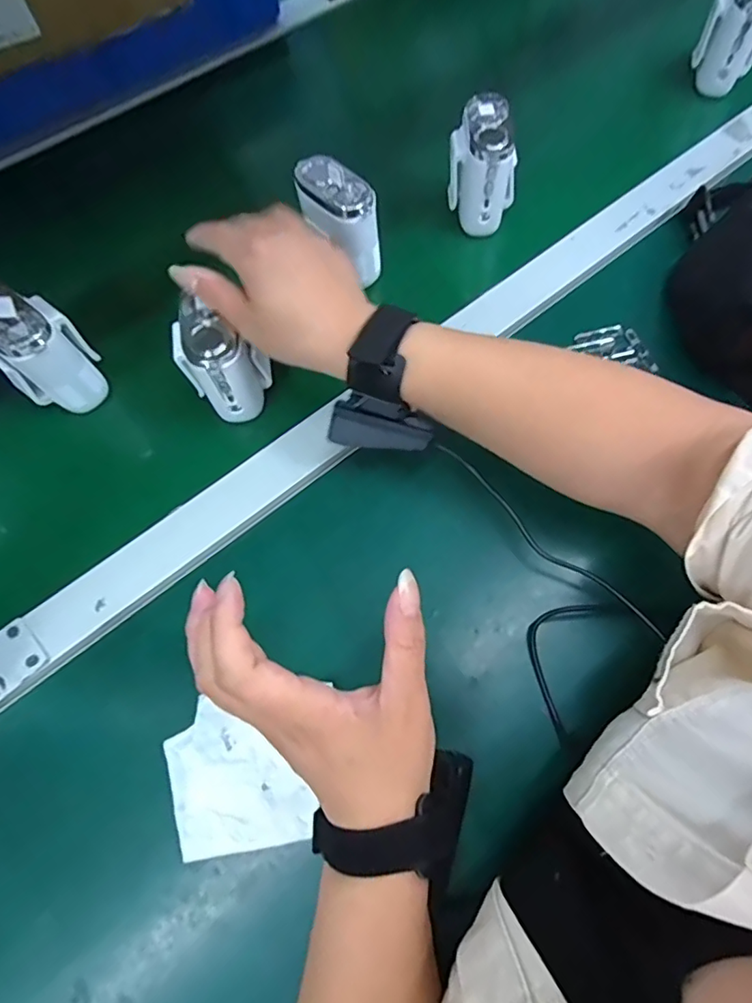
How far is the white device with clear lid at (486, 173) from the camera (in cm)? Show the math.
Edges: (486, 92), (479, 238)
Actual span ~ 12.6 cm
Span in the image = sqrt((486 - 479)**2 + (238 - 92)**2) = 146 px
Focal length ~ 540 px
Depth = focal length * actual span / span in the image = 540 * 12.6 / 146 = 46.6 cm
